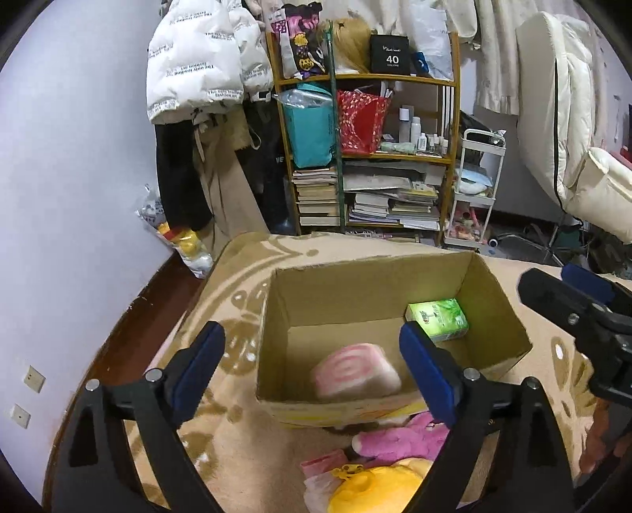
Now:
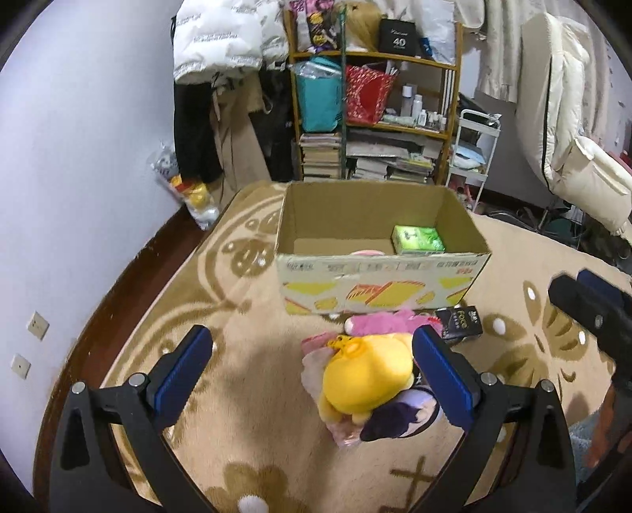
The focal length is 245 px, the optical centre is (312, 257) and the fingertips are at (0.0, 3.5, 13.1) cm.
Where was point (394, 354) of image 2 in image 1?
[407, 491]
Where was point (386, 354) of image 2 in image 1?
[399, 490]
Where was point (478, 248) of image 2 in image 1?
[518, 345]
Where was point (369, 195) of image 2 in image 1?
[374, 273]
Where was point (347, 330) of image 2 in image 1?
[354, 449]
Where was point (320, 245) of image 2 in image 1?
[319, 332]
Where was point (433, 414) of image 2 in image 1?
out of view
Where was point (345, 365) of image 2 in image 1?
[351, 501]
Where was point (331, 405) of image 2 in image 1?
out of view
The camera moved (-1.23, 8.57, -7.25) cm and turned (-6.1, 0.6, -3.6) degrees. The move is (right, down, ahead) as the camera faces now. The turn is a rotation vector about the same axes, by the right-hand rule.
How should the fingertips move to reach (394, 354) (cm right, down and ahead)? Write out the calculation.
Same point in image 1: (407, 491)
Lens distortion: too large to triangulate
Depth ≈ 20.0 cm
Right of the camera ≈ 7.4 cm
Down from the camera ≈ 8.8 cm
Offset = (right, down, depth) - fingertips = (7.4, 8.8, 20.0) - (0.0, 3.5, 13.1) = (7.4, 5.3, 6.9) cm
Would closing now pinch that exact spot? no
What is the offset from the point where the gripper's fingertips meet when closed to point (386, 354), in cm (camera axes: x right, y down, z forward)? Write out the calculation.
Same point in image 1: (399, 490)
Lens distortion: too large to triangulate
Depth ≈ 20.3 cm
Right of the camera ≈ 6.7 cm
Down from the camera ≈ 8.8 cm
Offset = (right, down, depth) - fingertips = (6.7, 8.8, 20.3) - (0.0, 3.5, 13.1) = (6.7, 5.3, 7.2) cm
Would closing now pinch that exact spot? no
